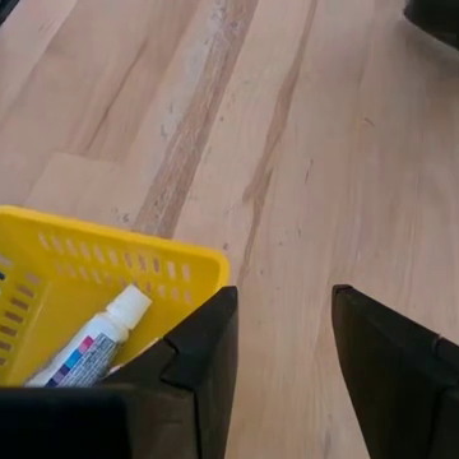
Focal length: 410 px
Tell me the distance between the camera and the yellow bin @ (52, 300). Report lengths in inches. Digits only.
8.7

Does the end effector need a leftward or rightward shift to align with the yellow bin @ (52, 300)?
left

